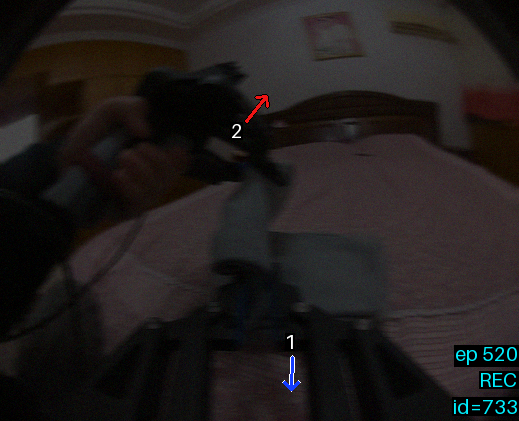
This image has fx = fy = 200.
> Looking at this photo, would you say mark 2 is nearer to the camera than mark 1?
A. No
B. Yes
A
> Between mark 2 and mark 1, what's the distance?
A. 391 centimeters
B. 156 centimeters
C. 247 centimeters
C
